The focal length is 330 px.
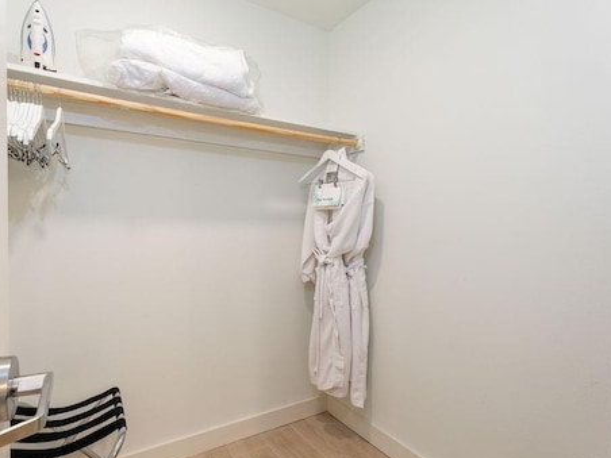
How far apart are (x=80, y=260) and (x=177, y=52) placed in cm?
94

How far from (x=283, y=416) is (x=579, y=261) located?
1.58 metres

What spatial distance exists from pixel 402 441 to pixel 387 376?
30 centimetres

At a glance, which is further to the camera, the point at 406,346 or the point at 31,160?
the point at 406,346

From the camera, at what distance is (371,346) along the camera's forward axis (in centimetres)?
177

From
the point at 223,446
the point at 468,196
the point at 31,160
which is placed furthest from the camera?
the point at 223,446

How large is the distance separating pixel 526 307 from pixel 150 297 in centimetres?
152

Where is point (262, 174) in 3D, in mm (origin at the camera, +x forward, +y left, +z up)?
(1775, 242, 291)

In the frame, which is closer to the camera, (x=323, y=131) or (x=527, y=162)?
(x=527, y=162)

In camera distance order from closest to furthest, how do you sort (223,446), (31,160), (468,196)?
(31,160) < (468,196) < (223,446)

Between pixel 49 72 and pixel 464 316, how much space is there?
5.91 ft

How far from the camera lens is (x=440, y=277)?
1.49m

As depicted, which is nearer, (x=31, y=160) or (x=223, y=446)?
(x=31, y=160)

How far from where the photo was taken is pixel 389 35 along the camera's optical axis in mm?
1694

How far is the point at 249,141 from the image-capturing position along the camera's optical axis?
5.52 ft

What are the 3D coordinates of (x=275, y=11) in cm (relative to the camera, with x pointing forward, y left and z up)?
(184, 18, 121)

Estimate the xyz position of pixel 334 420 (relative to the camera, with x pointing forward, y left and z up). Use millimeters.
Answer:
(1951, -161, -1146)

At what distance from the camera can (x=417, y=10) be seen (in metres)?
1.57

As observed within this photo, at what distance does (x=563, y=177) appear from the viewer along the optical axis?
115 centimetres

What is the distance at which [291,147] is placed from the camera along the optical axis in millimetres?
1825

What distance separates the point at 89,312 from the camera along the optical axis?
1.32 meters

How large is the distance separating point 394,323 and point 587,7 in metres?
1.37

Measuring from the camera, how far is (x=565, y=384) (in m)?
1.13
